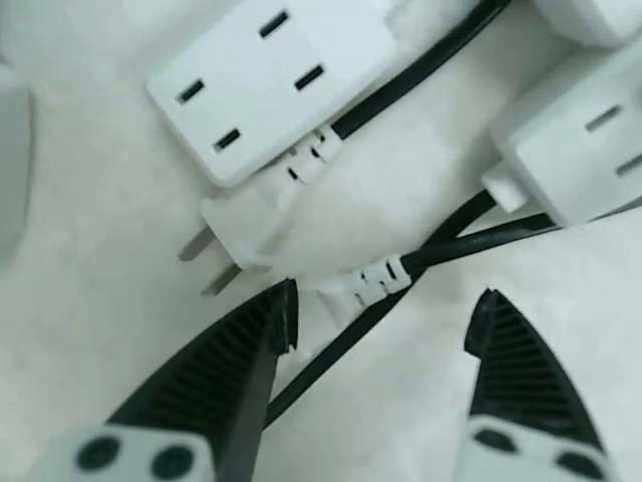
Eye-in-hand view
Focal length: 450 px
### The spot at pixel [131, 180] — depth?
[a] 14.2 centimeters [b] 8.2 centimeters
a

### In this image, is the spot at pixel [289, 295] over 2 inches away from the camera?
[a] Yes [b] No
a

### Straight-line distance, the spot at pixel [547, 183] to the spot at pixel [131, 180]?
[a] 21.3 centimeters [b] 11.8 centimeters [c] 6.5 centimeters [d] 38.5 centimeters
b

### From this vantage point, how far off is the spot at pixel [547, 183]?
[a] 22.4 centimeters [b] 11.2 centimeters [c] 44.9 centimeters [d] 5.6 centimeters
b

